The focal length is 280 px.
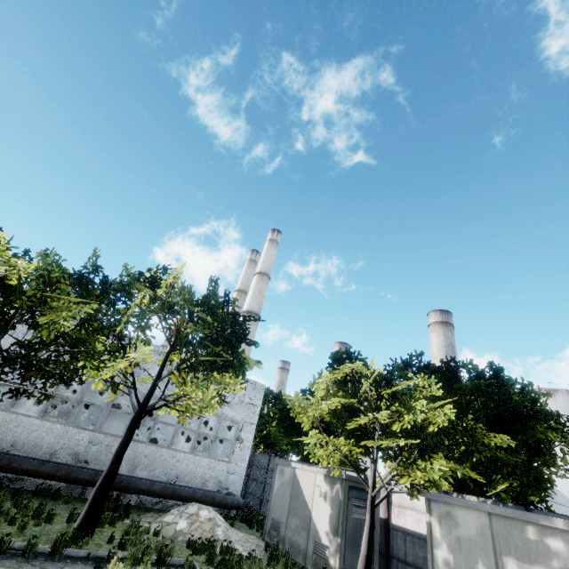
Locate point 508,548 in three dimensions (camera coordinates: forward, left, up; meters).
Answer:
(6.88, -5.43, -6.40)

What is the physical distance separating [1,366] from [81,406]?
65.4 ft

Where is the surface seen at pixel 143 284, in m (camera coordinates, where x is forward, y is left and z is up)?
(13.35, 6.61, -0.02)

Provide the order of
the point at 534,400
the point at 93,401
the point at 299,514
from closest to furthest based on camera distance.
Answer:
the point at 534,400, the point at 299,514, the point at 93,401

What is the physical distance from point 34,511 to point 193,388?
6.38 metres

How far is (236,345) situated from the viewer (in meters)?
12.0

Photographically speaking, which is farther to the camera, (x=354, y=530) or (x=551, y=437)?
(x=551, y=437)

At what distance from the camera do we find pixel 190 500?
14.4 meters

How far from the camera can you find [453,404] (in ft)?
35.2

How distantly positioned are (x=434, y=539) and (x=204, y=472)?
13302 millimetres

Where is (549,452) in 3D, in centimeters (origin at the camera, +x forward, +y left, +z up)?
(1320, -1231, -781)

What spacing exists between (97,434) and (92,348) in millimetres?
8433

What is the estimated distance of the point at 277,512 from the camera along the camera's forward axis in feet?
45.8

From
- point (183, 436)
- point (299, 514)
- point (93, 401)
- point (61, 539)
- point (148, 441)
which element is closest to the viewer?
point (61, 539)

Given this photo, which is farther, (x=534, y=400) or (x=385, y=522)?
(x=385, y=522)

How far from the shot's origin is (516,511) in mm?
6992

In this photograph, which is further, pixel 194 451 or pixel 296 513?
pixel 194 451

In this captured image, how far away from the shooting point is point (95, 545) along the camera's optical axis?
891 centimetres

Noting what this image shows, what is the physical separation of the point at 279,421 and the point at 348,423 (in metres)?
15.7

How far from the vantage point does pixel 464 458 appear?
8875mm

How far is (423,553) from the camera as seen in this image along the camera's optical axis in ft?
37.6

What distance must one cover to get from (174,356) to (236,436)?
8174mm

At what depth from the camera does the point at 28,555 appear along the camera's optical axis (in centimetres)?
727
